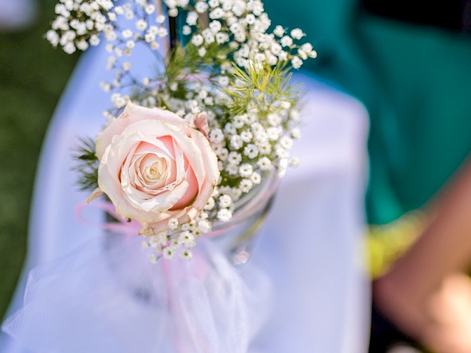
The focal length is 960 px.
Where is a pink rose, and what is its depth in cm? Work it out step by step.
Location: (156, 166)
Opposite edges: (113, 121), (196, 213)
Size in the image = sqrt((196 - 113)**2 + (213 - 121)**2) = 124 px
Real size ~ 5.9 cm
Depth = focal length * real size / size in the image = 960 * 5.9 / 124 = 45.7 cm
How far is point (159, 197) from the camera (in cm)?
45.4
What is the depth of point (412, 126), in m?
0.808
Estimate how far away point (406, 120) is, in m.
0.805
